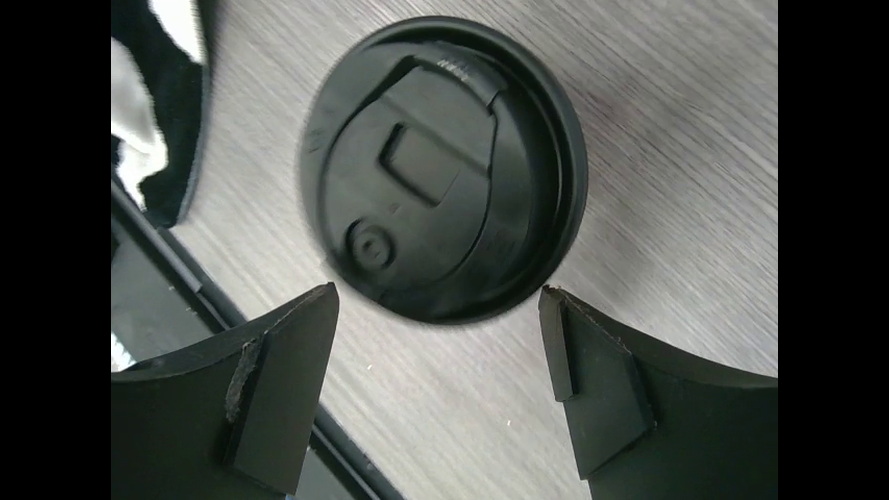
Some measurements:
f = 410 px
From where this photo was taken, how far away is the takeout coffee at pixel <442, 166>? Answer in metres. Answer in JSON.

{"value_m": 0.104}

